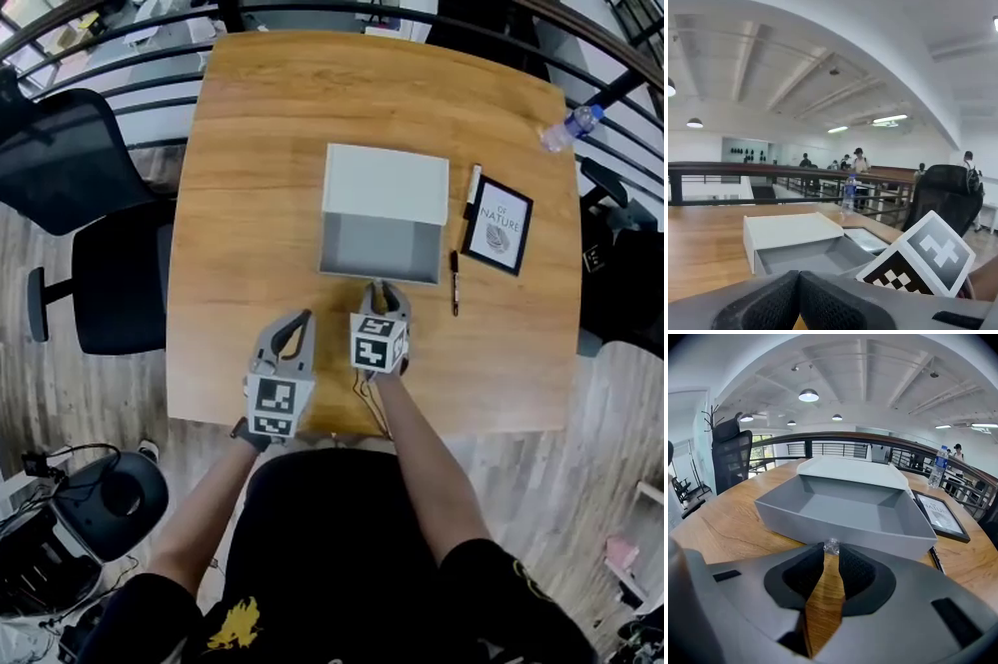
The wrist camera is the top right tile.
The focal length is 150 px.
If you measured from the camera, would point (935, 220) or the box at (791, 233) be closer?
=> point (935, 220)
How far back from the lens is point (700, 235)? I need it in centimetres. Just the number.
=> 30.9
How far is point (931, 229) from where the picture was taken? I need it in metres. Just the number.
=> 0.121
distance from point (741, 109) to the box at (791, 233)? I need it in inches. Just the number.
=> 247.1
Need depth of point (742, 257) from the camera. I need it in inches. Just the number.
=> 10.8
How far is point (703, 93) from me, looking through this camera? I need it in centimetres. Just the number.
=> 395.2
